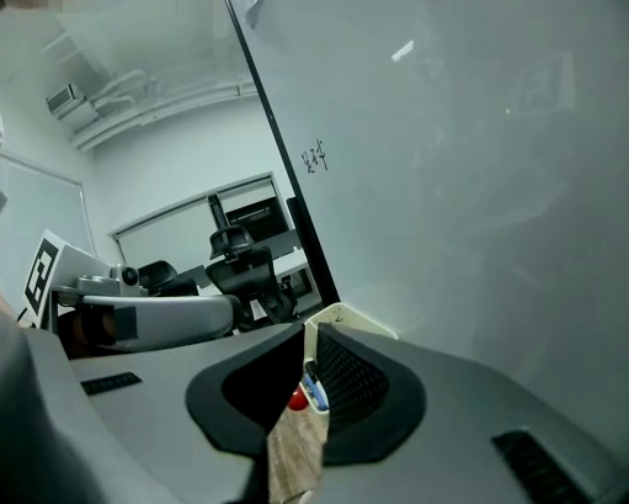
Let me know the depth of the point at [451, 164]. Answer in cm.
7.3 cm or so.
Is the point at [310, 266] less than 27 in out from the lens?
yes
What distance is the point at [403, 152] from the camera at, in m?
Depth: 0.093 m.
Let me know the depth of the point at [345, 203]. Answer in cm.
Depth: 16.6 cm.
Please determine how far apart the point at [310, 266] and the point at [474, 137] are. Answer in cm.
About 24.8 cm.
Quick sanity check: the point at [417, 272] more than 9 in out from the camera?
no
